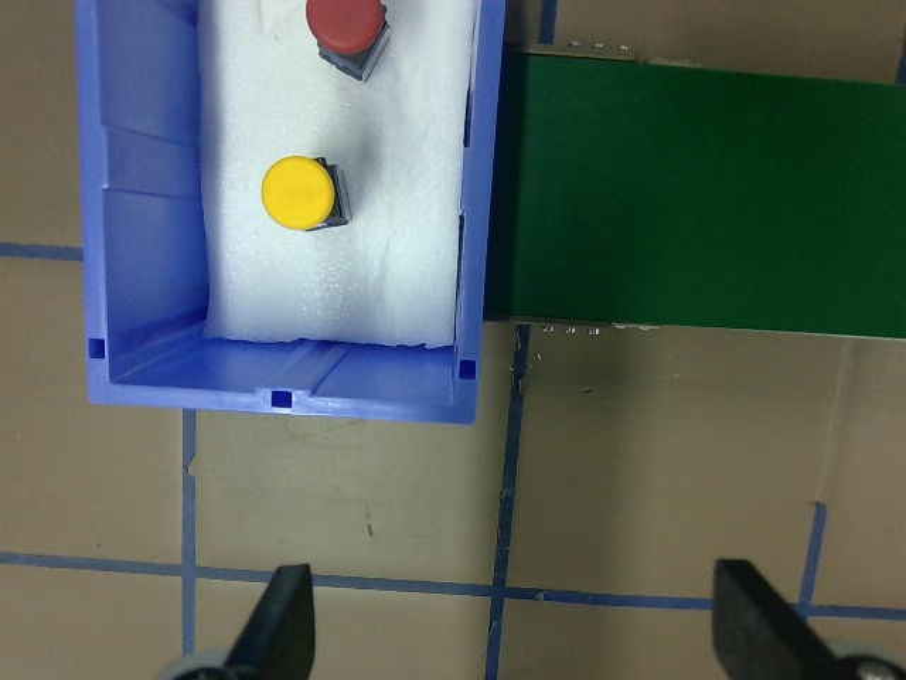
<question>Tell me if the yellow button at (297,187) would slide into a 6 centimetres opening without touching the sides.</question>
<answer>Yes.</answer>
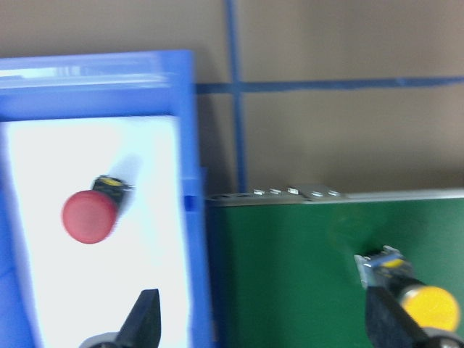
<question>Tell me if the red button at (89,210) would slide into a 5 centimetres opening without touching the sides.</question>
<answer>Yes.</answer>
